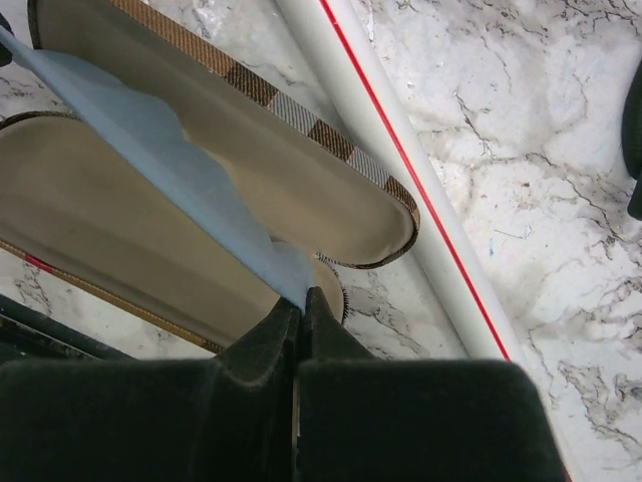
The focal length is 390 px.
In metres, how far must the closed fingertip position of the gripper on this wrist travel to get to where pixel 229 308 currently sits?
0.04

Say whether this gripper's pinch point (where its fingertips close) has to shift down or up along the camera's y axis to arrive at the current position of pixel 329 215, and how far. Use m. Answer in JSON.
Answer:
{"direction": "up", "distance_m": 0.032}

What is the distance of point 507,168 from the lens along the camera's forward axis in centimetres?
19.8

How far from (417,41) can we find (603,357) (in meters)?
0.21

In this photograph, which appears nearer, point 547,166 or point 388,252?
point 388,252

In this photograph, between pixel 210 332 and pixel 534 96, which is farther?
pixel 534 96

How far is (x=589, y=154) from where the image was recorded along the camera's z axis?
20.1 centimetres

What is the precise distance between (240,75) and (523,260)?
0.17m

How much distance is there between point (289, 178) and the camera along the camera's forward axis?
0.571 feet

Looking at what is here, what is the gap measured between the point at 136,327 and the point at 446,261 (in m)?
0.15

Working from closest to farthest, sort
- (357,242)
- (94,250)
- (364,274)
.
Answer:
(94,250), (357,242), (364,274)

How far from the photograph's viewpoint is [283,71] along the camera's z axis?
0.573ft

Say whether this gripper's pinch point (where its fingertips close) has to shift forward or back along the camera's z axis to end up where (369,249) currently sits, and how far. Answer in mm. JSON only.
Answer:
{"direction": "forward", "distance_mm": 30}

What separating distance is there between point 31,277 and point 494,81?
0.784 ft

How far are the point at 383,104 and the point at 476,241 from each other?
9.3cm

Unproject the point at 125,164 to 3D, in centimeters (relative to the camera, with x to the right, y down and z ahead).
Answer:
(-8.5, -3.4, 16.8)

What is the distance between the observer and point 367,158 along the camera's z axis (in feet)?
0.47

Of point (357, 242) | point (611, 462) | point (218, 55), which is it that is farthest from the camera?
point (611, 462)

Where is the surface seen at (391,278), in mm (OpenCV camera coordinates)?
(35, 18, 205)

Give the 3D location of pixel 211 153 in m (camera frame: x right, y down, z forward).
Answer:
(-0.049, -0.040, 0.171)

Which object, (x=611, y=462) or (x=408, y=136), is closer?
(x=408, y=136)

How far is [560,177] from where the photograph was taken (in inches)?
7.97

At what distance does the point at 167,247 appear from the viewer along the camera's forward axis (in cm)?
16.8

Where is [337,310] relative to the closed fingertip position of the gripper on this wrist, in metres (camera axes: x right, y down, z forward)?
(0.012, 0.012, 0.037)

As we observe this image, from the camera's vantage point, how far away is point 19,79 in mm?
164

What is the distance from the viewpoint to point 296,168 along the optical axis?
0.17 metres

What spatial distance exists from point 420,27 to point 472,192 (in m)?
0.08
